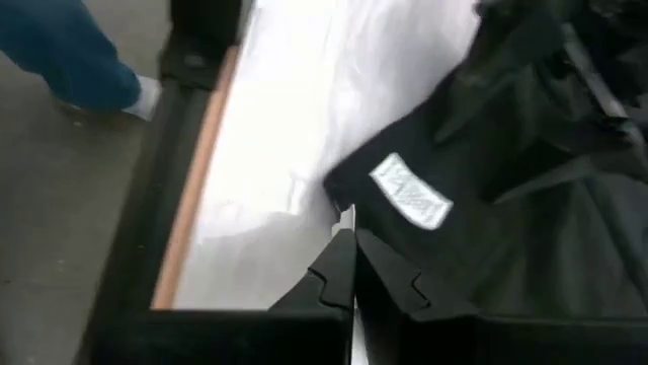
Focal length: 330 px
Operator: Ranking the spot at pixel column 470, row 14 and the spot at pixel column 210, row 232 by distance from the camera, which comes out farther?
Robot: The spot at pixel column 470, row 14
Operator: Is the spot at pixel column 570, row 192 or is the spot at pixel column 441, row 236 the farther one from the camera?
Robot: The spot at pixel column 570, row 192
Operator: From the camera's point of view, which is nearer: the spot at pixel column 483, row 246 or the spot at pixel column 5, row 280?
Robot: The spot at pixel column 483, row 246
